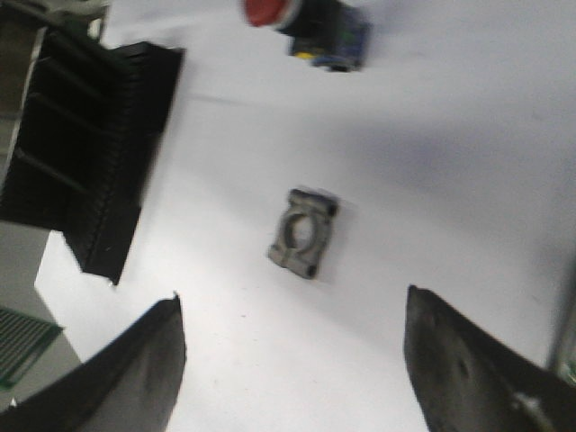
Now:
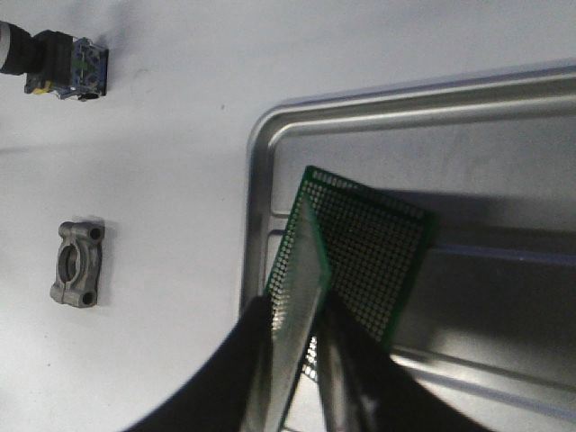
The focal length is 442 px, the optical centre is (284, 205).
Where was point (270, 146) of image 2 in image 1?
out of view
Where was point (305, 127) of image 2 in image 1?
out of view
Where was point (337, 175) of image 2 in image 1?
out of view
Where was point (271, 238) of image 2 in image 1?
out of view
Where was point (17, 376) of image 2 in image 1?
[203, 316]
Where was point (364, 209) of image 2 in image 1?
out of view
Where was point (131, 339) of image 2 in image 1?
[356, 324]
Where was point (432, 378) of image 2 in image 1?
out of view
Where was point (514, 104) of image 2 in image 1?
out of view
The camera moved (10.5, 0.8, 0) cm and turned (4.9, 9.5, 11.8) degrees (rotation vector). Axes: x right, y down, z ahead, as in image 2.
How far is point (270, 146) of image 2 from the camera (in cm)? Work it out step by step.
In image 1: out of view, so can't triangulate
Depth ≈ 20.4 cm
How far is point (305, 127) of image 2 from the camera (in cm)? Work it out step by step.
In image 1: out of view, so can't triangulate
Depth ≈ 19.4 cm
